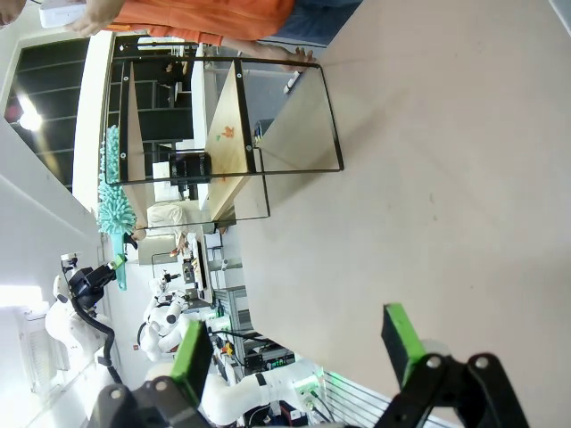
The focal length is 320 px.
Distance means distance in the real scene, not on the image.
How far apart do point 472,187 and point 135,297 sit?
5.744 metres

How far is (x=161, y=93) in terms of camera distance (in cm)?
512.3

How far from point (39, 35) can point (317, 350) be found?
7.475m

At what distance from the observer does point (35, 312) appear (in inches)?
92.17

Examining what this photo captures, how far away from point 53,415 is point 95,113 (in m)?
5.027

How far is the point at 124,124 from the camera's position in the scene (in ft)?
1.328

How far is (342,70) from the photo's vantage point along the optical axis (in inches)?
18.64

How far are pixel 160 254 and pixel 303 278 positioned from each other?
525.7cm

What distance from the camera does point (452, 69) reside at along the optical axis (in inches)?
11.11

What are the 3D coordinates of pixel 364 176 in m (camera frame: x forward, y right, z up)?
(0.459, 0.116, 0.065)

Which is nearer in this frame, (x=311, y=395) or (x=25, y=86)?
(x=311, y=395)

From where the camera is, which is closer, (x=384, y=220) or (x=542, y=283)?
(x=542, y=283)

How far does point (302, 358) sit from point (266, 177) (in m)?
0.655

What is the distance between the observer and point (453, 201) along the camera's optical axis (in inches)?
12.28

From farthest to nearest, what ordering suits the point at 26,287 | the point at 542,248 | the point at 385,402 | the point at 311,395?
the point at 26,287 > the point at 311,395 > the point at 385,402 > the point at 542,248

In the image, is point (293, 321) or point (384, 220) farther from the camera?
point (293, 321)

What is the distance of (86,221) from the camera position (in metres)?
4.406

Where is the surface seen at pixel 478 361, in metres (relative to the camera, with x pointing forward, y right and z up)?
(0.087, 0.065, -0.047)

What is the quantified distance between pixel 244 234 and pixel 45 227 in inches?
120.58

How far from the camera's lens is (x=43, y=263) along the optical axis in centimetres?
271.1

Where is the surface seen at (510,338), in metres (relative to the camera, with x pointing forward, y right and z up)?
(0.244, 0.221, -0.116)

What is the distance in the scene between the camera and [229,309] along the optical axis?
7.982 feet

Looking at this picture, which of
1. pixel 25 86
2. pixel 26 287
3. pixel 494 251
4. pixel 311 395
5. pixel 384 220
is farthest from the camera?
pixel 25 86
